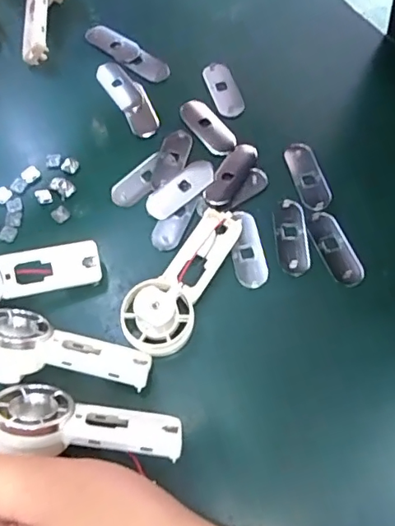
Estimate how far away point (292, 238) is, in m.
0.31
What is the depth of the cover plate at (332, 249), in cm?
30.2
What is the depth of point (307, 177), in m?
0.32
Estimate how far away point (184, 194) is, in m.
0.32
